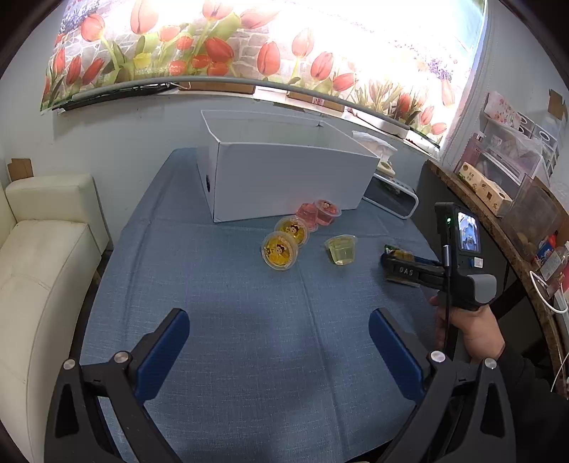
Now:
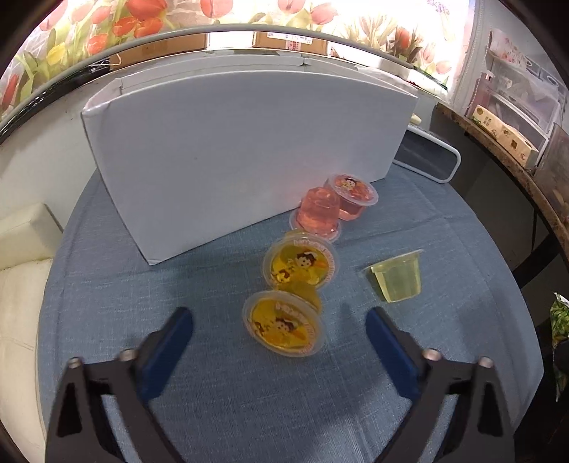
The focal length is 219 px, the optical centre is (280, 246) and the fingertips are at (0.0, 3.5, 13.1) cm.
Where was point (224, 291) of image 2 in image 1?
[253, 240]
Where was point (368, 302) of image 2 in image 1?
[324, 261]
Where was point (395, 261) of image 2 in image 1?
[341, 239]
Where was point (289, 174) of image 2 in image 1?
[293, 194]
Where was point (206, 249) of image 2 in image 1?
[246, 222]
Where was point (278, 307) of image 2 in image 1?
[279, 239]
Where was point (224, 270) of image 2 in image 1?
[254, 232]
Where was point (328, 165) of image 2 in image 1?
[315, 193]
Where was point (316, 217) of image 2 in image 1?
[303, 218]
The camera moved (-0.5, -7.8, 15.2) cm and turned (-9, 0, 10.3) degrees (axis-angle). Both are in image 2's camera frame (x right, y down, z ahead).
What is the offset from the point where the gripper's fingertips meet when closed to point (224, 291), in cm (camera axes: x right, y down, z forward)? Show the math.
Same point in image 1: (253, 240)
Lens distortion: small
With the camera's turn undone = (253, 240) rotated by (9, 0, -10.3) degrees = (249, 210)
Disparity in y = 210 - 291 = -81 px
Pixels from centre = 210 - 246 = -36 px
Depth = (focal length * move down - pixels from centre * move ahead) / disparity = (219 * (-7.8) - (-36) * 15.2) / (-81) = (-1708.2 - (-547.2)) / (-81) = -1161 / (-81) = 14.3 cm
Right of the camera: about -3.8 cm
Down from the camera: about 3.1 cm
From the fingertips = (right, down, depth) - fingertips = (-3.8, 3.1, 14.3) - (0.0, 3.5, 13.1) = (-3.8, -0.4, 1.2) cm
Between the fingers? maybe
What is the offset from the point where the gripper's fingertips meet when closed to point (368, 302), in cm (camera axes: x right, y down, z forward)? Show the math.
Same point in image 1: (324, 261)
Lens distortion: too large to triangulate
Depth by eye: about 14.9 cm
Right of the camera: about 6.5 cm
Down from the camera: about 4.1 cm
From the fingertips = (right, down, depth) - fingertips = (6.5, 4.1, 14.9) - (0.0, 3.5, 13.1) = (6.5, 0.6, 1.8) cm
Between the fingers? no
